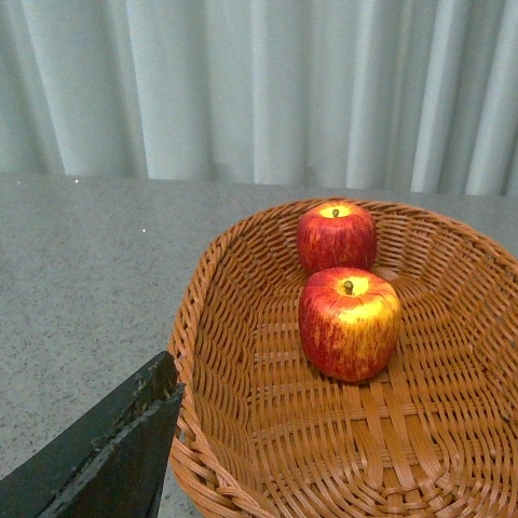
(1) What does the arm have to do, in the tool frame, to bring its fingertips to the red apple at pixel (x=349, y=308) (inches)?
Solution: Move the gripper 0.6 in to the right, 3.4 in down and 5.5 in forward.
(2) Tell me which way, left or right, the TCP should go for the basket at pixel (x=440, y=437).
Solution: Looks like right.
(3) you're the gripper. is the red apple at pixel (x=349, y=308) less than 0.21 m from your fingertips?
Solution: yes
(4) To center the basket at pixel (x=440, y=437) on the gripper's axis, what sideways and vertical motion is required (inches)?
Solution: The alignment correction needed for the basket at pixel (x=440, y=437) in the gripper frame is 2.7 in to the right and 5.7 in down.
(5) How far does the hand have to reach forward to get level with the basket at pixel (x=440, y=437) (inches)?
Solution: About 3.6 in along the axis.
